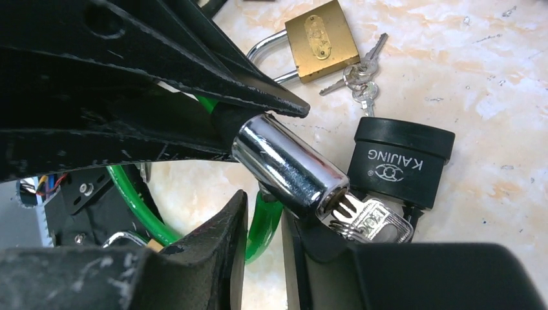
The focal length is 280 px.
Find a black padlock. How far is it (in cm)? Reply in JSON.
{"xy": [402, 151], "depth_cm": 16.7}
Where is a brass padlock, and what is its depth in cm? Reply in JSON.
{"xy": [316, 32], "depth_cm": 23.4}
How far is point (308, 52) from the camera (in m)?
0.232
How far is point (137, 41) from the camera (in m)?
0.080
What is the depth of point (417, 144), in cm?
16.4
